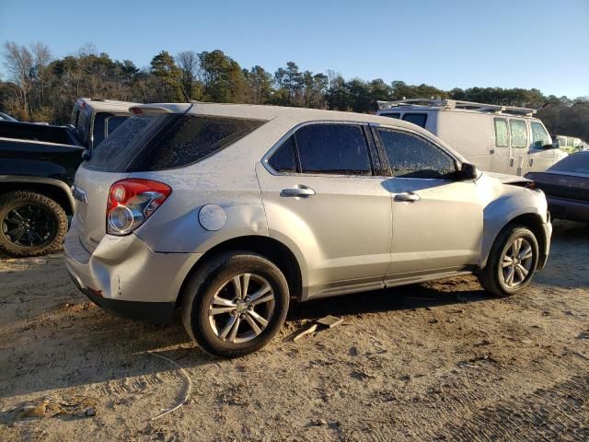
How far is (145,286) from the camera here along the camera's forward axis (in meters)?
2.96

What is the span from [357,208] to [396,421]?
1.58m

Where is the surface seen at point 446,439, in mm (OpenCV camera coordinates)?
(819, 1176, 2504)

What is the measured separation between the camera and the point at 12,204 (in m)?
5.38

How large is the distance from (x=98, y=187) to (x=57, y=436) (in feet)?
5.02

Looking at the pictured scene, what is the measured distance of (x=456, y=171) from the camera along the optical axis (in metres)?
4.30

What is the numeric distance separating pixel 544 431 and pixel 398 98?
48.3m

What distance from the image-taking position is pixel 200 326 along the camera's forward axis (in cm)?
309

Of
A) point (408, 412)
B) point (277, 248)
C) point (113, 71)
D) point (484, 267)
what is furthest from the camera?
point (113, 71)

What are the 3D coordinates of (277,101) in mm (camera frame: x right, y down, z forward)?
(-1977, -13842, 54062)

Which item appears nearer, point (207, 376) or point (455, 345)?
point (207, 376)

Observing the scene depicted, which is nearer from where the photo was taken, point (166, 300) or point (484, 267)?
point (166, 300)

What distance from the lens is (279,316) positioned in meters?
3.38

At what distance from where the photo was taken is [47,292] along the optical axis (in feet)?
14.8

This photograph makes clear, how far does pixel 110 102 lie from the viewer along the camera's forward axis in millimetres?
6941

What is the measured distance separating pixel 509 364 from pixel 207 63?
187 ft

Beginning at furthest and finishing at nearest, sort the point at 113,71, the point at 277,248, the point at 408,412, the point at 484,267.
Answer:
the point at 113,71 > the point at 484,267 > the point at 277,248 > the point at 408,412

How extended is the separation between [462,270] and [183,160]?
2831mm

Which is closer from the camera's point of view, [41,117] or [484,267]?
[484,267]

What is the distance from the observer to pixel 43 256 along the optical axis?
5691 millimetres

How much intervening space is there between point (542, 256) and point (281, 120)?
3.38 metres

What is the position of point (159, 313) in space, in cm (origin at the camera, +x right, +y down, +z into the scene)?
(-88, 60, 304)

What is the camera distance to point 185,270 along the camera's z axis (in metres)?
3.01
